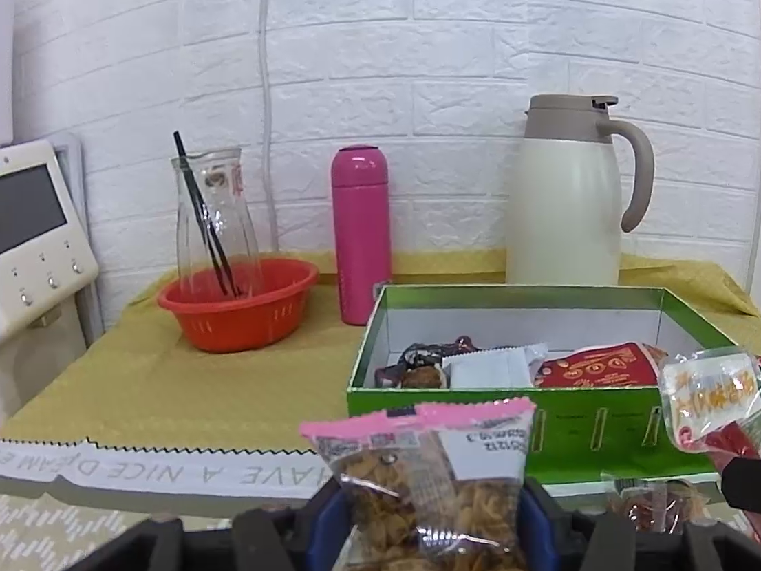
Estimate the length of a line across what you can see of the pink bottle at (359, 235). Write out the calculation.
Real size ≈ 6.1 cm
Opposite edges: (334, 236), (389, 234)
Size in pixels = √((389 - 334)² + (236 - 234)²) = 55 px
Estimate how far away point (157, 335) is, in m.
0.550
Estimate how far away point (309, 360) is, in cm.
49.0
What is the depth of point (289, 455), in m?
0.346
